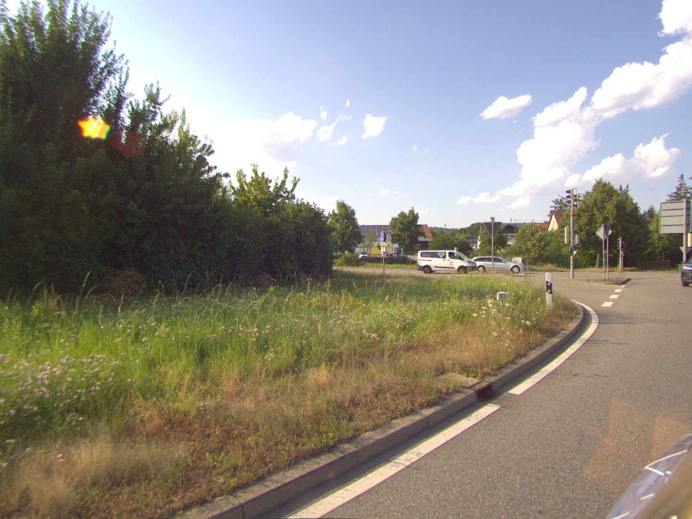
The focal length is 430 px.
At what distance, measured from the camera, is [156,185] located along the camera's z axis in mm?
12526

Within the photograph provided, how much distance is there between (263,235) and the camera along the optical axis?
1720 cm

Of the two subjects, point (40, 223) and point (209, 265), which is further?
point (209, 265)

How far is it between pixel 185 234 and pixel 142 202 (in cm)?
162

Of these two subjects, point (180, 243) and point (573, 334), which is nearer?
point (573, 334)

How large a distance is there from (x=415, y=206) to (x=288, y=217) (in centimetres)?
5018

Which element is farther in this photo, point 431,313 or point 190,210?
point 190,210

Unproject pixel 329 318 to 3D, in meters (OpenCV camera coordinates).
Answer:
(-0.27, 0.92, 6.90)

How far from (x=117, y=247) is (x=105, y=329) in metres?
7.94

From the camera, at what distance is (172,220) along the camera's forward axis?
13.2 metres

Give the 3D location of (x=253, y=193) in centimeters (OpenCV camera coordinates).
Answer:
(-492, -338, 2230)

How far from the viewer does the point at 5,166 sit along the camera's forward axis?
10257 millimetres

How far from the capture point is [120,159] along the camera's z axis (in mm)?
13279

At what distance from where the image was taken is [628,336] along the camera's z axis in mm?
8419

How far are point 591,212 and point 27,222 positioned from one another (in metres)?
52.9

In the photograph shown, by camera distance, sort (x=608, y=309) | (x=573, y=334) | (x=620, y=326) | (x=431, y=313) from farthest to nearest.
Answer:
(x=608, y=309)
(x=620, y=326)
(x=573, y=334)
(x=431, y=313)

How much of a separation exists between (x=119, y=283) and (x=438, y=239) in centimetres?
4571

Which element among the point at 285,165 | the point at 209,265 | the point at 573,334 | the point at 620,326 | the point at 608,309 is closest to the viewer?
the point at 573,334

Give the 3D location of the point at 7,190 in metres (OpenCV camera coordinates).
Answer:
(-7.72, -1.50, 9.22)

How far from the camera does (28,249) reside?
10464 mm

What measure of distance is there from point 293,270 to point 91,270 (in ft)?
28.2

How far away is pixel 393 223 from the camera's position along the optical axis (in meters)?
66.9

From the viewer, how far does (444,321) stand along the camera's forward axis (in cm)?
807
